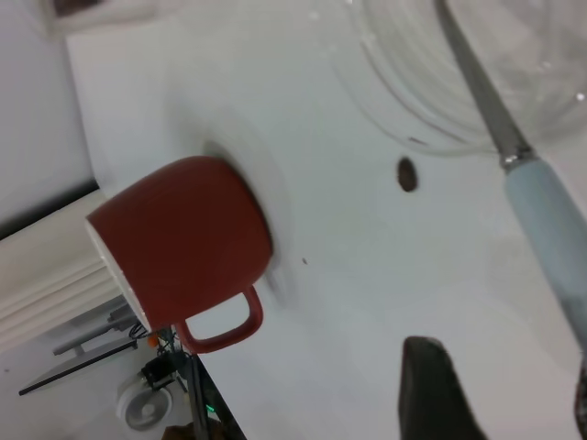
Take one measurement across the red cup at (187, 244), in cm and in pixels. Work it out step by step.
True size ≈ 12.6 cm
Edges: (148, 176), (242, 340)
Apparent size = √((242 - 148)² + (340 - 176)²) = 189 px
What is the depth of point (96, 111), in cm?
64.5
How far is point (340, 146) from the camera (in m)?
0.226
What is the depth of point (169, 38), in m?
0.329
